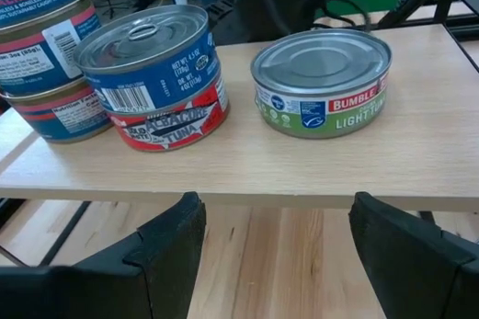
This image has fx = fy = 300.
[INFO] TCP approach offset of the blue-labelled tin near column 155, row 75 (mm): 68
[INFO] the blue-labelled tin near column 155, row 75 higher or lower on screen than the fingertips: higher
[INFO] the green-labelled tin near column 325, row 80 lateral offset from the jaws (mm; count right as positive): +31
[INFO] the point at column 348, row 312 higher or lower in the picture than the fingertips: lower
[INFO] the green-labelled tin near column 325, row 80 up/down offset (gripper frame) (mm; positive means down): -39
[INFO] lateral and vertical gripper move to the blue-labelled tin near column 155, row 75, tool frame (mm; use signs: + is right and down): -60, -41
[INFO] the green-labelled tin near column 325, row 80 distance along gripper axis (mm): 72
